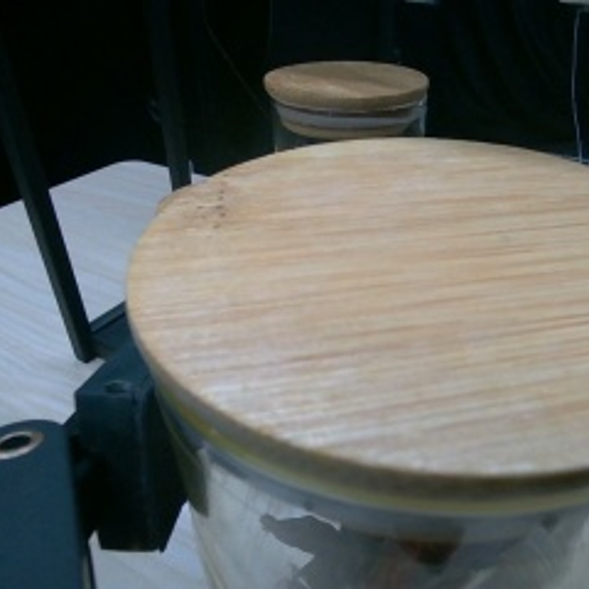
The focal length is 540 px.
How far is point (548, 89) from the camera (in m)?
1.892
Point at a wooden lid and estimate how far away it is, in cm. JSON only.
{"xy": [447, 325], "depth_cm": 6.0}
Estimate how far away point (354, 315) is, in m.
0.061
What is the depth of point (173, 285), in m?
0.065
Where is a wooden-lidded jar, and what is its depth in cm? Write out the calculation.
Location: (342, 101)
Edge pixels: (273, 107), (425, 93)
Size in pixels = sqrt((425 - 273)^2 + (107 - 93)^2) = 153 px
Real size: about 6.0 cm
Distance = focal length * real size / size in pixels = 540 * 6.0 / 153 = 21.2 cm
